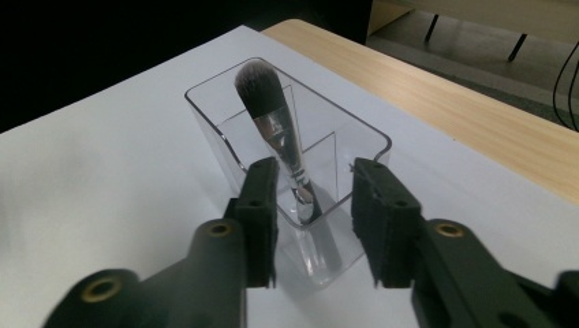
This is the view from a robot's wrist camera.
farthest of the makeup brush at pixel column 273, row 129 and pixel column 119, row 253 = Pixel column 119, row 253
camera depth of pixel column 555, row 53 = 137.9 cm
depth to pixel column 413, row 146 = 26.6 cm
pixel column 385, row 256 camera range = 7.8 cm
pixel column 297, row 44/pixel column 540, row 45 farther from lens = Pixel column 540, row 45
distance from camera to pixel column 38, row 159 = 34.2 cm
